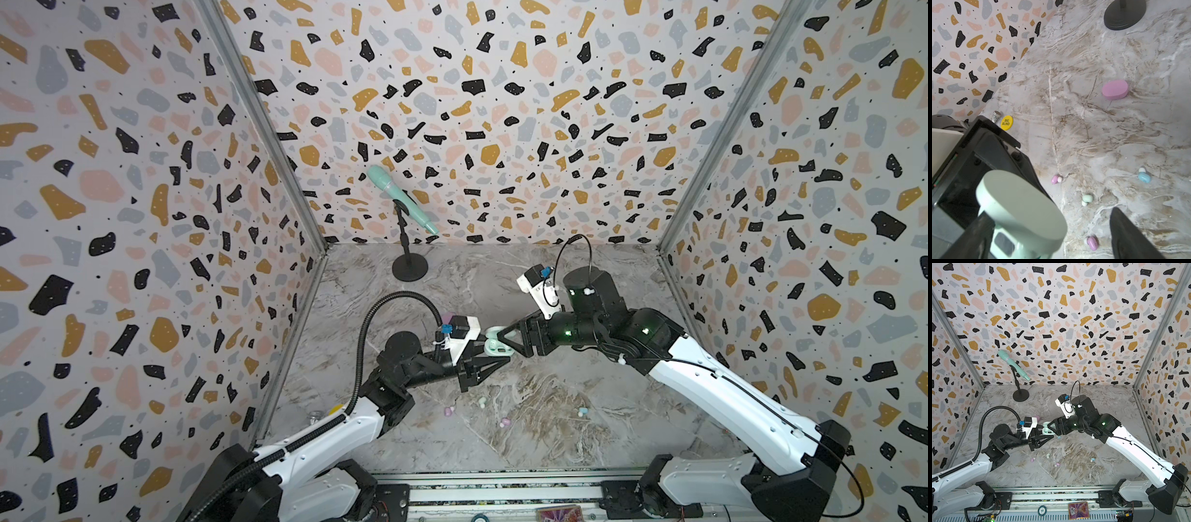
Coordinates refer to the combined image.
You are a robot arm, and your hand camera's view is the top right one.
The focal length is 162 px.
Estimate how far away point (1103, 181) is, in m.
0.35
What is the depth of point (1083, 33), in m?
0.54
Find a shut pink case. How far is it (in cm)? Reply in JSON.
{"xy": [1115, 88], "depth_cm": 39.0}
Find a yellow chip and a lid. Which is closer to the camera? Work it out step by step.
Yellow chip: pixel (1006, 122), depth ~ 55.1 cm
Lid: pixel (1024, 206), depth ~ 9.0 cm
Comparison: 9.0 < 55.1
Answer: lid
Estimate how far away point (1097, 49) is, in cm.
48.6
